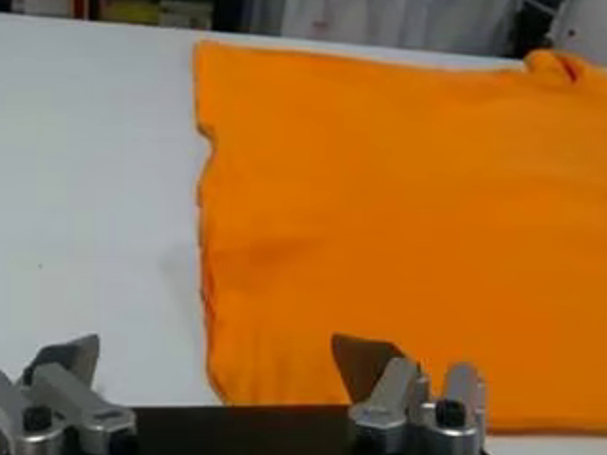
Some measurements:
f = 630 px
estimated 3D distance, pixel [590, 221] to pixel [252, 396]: 268 mm
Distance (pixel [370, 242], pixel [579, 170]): 210 mm
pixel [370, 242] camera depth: 344 mm
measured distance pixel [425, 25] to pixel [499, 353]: 1825 mm
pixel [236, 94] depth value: 488 mm
